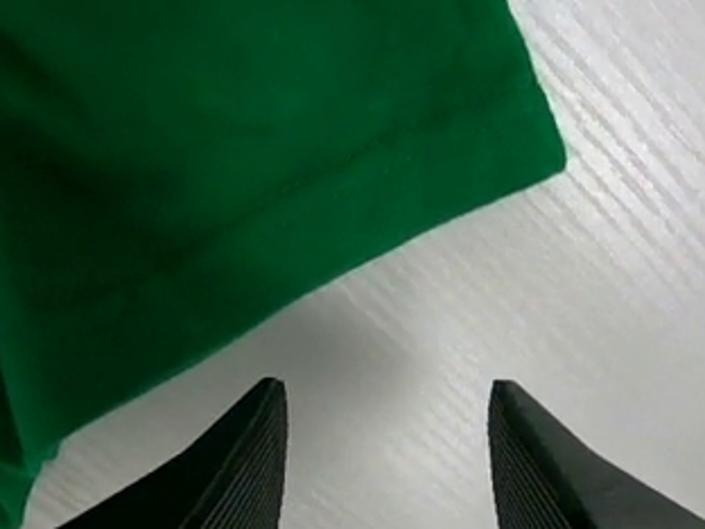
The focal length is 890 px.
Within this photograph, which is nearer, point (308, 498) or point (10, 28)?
point (10, 28)

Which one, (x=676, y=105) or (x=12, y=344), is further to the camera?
(x=676, y=105)

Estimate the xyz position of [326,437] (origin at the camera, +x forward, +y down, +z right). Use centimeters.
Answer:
(19.1, 3.7, -0.5)

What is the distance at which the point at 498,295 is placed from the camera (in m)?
0.189

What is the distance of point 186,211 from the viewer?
0.171 meters

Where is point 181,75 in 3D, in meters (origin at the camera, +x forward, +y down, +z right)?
(0.165, -0.034, -0.031)

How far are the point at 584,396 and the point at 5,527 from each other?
0.402 feet

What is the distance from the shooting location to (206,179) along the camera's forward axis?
0.562ft

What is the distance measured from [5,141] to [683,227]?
0.137 metres

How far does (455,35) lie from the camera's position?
17.6 cm

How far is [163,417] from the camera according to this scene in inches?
7.38

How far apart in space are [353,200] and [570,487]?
0.307 feet

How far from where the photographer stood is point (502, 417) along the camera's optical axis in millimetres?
135

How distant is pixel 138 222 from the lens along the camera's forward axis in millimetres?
169

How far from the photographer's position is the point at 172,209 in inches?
6.71

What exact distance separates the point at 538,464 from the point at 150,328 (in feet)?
0.288

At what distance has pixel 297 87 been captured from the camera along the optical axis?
0.173 m

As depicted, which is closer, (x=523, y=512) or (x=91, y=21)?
(x=523, y=512)

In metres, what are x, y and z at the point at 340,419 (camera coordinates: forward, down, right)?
(0.191, 0.033, -0.003)

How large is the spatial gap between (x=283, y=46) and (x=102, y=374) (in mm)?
69

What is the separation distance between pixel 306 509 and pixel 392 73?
0.095 metres

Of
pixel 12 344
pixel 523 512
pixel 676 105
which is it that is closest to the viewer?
pixel 523 512

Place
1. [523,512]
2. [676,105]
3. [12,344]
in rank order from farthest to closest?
[676,105] → [12,344] → [523,512]
